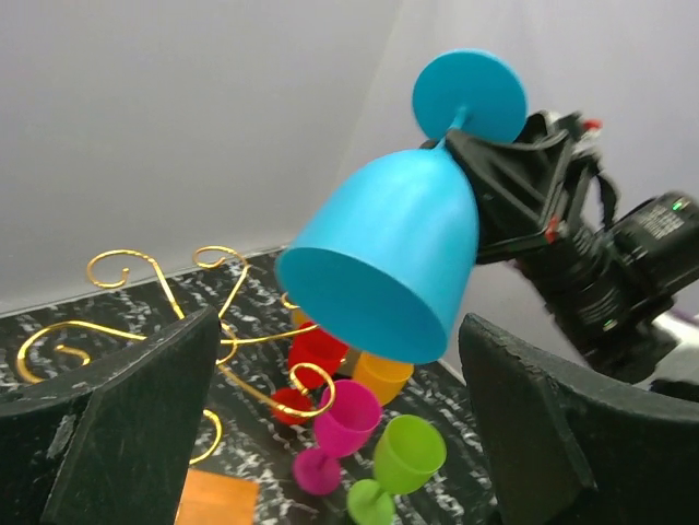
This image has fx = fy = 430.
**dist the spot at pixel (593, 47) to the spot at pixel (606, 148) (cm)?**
15.8 cm

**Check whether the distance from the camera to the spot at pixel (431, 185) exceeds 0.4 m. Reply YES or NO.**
NO

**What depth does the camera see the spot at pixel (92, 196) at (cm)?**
71.8 cm

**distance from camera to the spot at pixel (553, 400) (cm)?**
8.1 cm

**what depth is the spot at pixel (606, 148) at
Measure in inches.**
27.2 in

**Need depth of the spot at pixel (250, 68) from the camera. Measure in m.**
0.788 m

